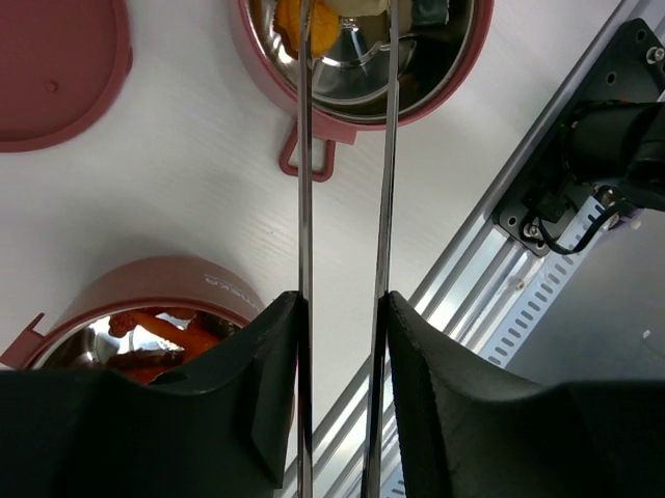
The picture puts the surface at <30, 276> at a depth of 262 mm.
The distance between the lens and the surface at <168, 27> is 244 mm.
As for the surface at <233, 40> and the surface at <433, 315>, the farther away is the surface at <433, 315>.
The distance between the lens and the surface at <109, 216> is 265 mm.
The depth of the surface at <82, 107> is 241 mm.
